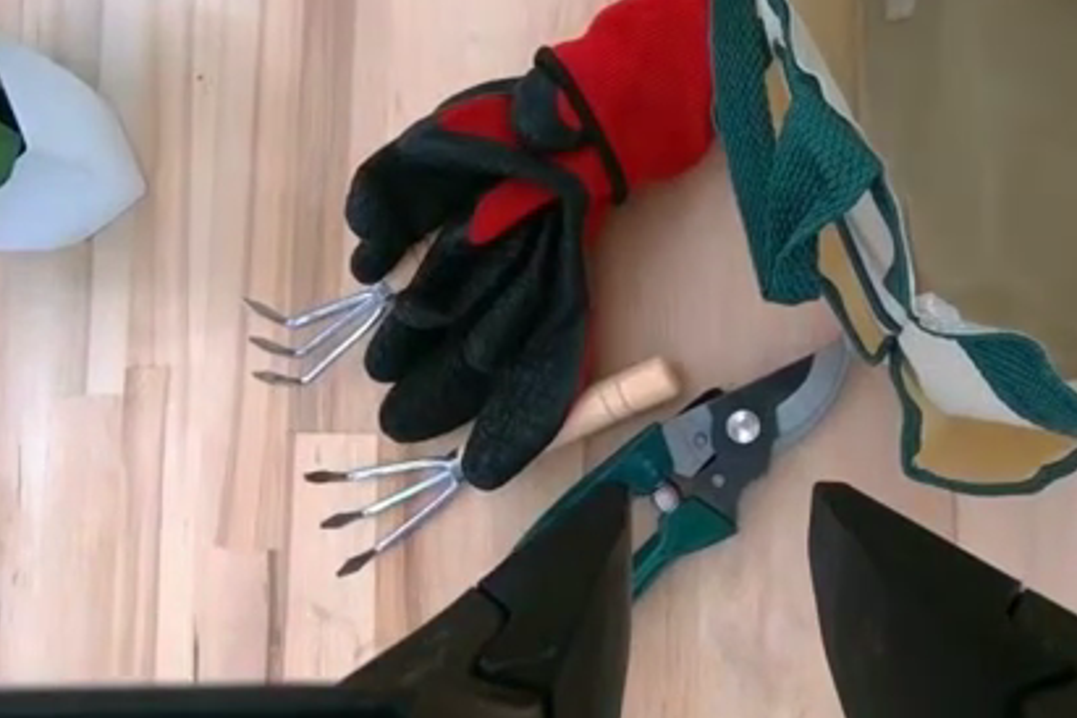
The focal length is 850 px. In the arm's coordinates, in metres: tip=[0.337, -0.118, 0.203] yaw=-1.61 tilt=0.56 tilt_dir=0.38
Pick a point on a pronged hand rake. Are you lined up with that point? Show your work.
Pronged hand rake: at (420, 470)
Where the gripper would land: (821, 520)
Offset right in the picture ≈ -0.164 m
Offset up in the picture ≈ 0.021 m
Picture right, in the arm's axes = (cos(yaw), sin(yaw)) = (cos(-1.61), sin(-1.61)) = (-0.039, -0.999)
Picture up, in the arm's axes = (-sin(yaw), cos(yaw)) = (0.999, -0.039)
Move = offset right × picture right + offset up × picture up = -0.164 × (-0.039, -0.999) + 0.021 × (0.999, -0.039) = (0.027, 0.163) m
New position = tip + move = (0.337, -0.118) + (0.027, 0.163) = (0.364, 0.045) m
Distance to move = √(0.027² + 0.163²) = 0.165 m
Lined up (within 0.02 m)? 0.165 ≥ 0.02, so no
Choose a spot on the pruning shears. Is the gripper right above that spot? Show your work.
Pruning shears: at (708, 457)
Where the gripper would land: (821, 520)
Offset right in the picture ≈ -0.040 m
Offset up in the picture ≈ 0.023 m
Picture right, in the arm's axes = (cos(yaw), sin(yaw)) = (cos(-1.61), sin(-1.61)) = (-0.039, -0.999)
Picture up, in the arm's axes = (-sin(yaw), cos(yaw)) = (0.999, -0.039)
Move = offset right × picture right + offset up × picture up = -0.040 × (-0.039, -0.999) + 0.023 × (0.999, -0.039) = (0.025, 0.039) m
New position = tip + move = (0.337, -0.118) + (0.025, 0.039) = (0.362, -0.079) m
Distance to move = √(0.025² + 0.039²) = 0.046 m
Lined up (within 0.02 m)? 0.046 ≥ 0.02, so no
